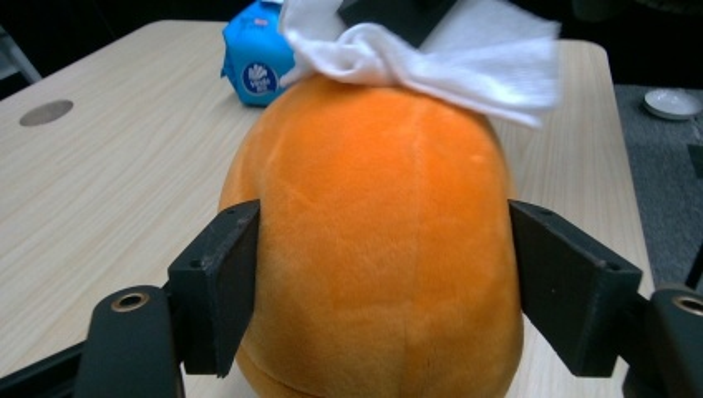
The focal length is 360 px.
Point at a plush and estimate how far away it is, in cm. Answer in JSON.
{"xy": [370, 163], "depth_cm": 7.4}
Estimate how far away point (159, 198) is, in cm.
25.7
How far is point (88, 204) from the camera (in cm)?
26.0
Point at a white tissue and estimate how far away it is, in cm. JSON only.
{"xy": [481, 65], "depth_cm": 10.4}
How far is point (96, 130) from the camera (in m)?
0.333
